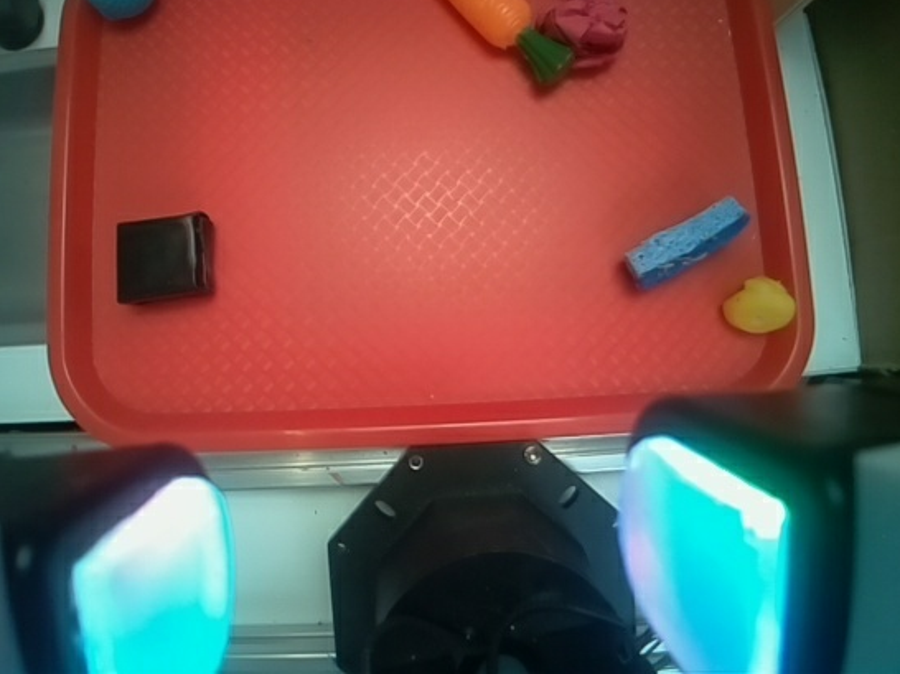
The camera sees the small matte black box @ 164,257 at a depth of 10.7 in.
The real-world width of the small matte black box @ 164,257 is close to 1.9 in.
